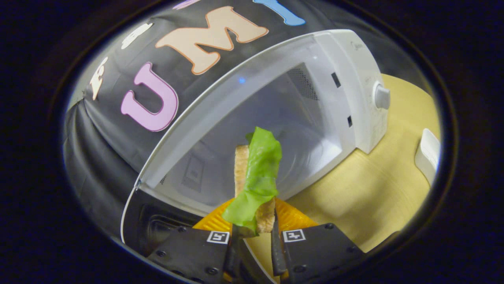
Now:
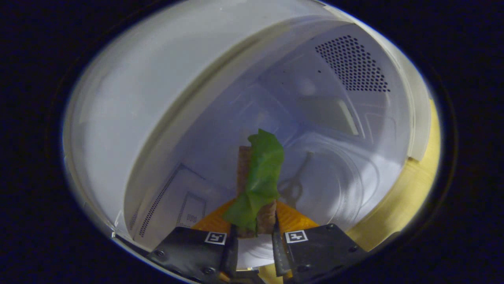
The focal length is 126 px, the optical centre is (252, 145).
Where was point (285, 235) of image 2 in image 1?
on the gripper
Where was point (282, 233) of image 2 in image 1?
on the gripper
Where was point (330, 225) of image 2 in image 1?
on the gripper
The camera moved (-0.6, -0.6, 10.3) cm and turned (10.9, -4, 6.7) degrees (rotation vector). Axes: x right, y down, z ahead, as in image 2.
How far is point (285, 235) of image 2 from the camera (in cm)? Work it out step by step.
In image 1: it moves with the camera, so can't triangulate
Depth: about 5.9 cm
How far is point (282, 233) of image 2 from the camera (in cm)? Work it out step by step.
In image 1: it moves with the camera, so can't triangulate
Depth: about 6.4 cm
